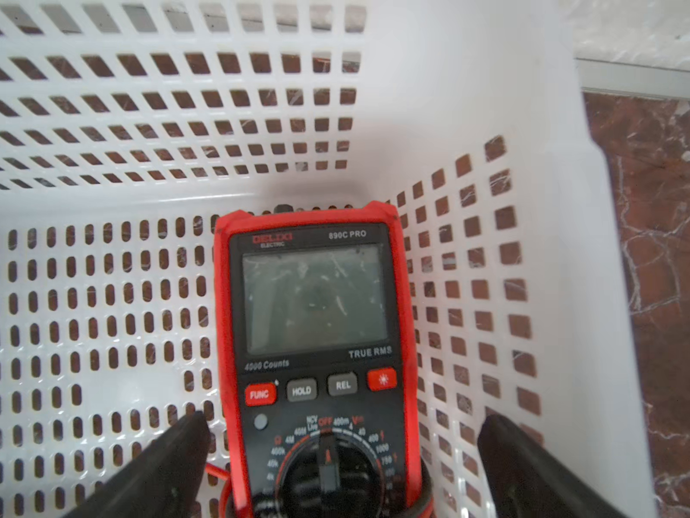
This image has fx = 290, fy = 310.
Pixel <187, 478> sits 8.2 centimeters from the camera.
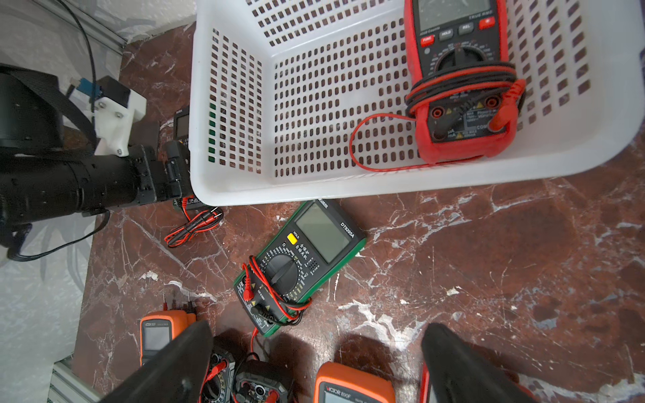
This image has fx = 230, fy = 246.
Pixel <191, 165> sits 25.5 centimeters from the camera.
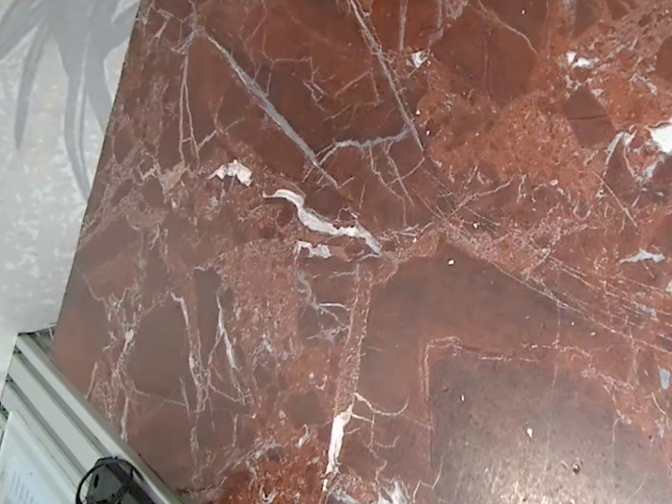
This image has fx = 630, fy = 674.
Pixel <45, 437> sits 70.2 centimeters from the camera.
